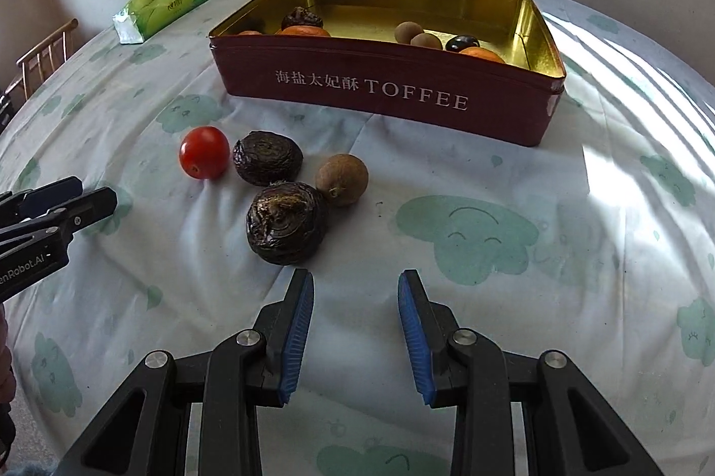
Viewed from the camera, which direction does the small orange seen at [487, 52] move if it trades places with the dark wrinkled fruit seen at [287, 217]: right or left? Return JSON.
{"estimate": "left"}
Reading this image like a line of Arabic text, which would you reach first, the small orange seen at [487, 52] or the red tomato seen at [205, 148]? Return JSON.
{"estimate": "the small orange"}
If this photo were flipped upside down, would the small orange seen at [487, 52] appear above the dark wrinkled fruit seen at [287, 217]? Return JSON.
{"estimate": "no"}
